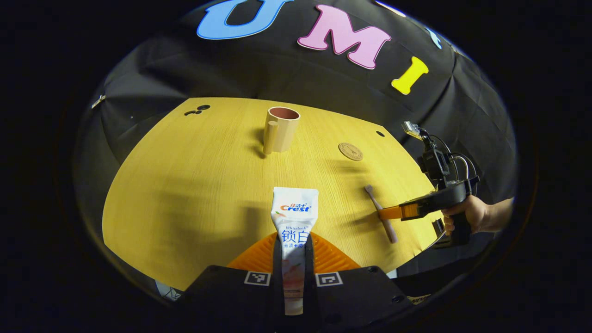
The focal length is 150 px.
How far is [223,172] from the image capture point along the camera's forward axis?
279 millimetres

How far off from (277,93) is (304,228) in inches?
24.24

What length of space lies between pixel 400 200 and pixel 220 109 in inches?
27.44

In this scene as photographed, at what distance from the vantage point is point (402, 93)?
52.5 cm

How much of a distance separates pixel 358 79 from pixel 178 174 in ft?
2.41

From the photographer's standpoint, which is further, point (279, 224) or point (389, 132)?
point (389, 132)

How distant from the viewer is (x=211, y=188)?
24.6 cm

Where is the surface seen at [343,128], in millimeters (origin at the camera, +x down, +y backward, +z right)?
(-196, -575, 202)

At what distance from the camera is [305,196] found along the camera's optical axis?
0.486ft

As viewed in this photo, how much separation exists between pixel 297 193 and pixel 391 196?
13.61 inches

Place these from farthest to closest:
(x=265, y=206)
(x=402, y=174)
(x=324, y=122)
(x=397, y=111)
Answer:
1. (x=397, y=111)
2. (x=324, y=122)
3. (x=402, y=174)
4. (x=265, y=206)

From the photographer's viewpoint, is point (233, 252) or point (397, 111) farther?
point (397, 111)

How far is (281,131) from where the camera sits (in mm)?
326

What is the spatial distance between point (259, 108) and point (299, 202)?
515mm

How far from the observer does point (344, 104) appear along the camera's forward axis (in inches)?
24.63

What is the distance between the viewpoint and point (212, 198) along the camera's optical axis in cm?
23.3

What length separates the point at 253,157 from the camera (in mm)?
334

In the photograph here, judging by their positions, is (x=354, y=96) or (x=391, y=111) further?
(x=391, y=111)

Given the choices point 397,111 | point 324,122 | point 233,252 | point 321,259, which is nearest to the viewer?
point 321,259

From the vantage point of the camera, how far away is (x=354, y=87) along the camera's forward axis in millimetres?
530

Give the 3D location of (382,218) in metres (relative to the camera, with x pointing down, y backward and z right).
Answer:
(0.128, -0.286, 0.202)

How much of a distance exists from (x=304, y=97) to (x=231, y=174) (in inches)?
19.95

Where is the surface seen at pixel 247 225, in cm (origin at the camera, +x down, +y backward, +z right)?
(10.2, -21.9, -7.8)
